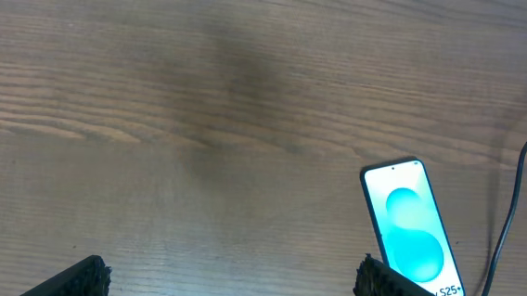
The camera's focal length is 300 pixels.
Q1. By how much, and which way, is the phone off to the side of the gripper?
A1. right by 0.191m

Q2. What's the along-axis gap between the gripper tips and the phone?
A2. 0.183m

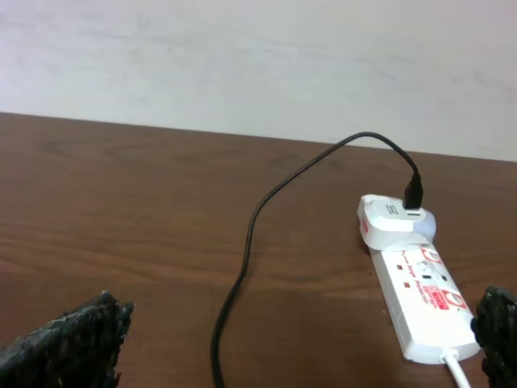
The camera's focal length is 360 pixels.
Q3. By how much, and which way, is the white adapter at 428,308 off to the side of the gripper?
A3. right by 0.112m

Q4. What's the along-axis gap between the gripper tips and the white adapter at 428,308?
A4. 0.154m

